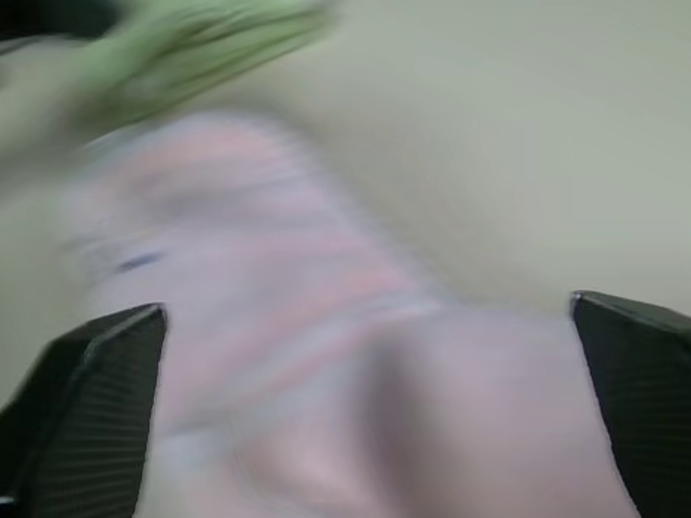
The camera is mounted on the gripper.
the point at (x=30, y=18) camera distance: 22.1 centimeters
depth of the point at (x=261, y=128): 33.6 centimeters
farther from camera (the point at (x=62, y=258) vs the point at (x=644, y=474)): The point at (x=62, y=258)
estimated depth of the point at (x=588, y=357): 9.9 centimeters
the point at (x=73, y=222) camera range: 30.8 centimeters
